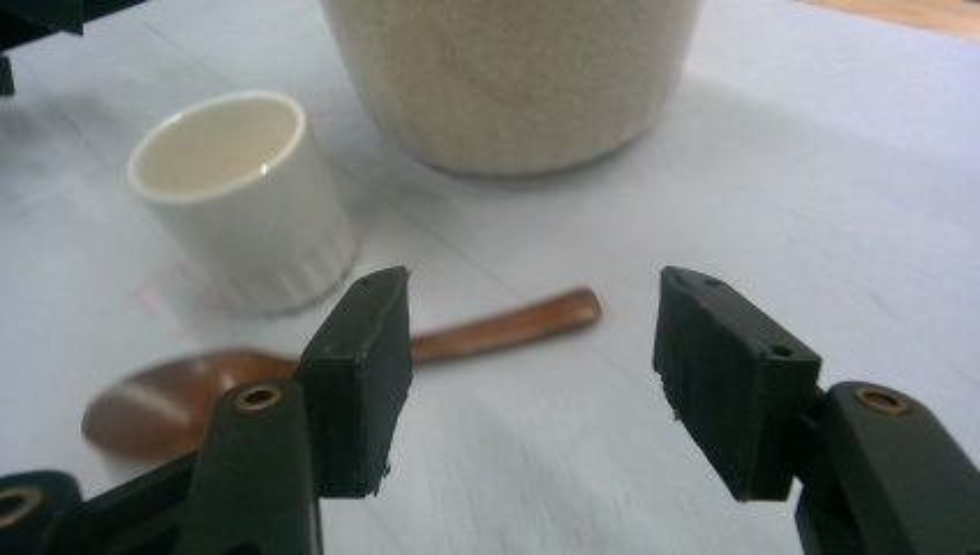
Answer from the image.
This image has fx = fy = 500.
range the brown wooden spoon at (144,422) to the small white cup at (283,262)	8 cm
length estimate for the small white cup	9 cm
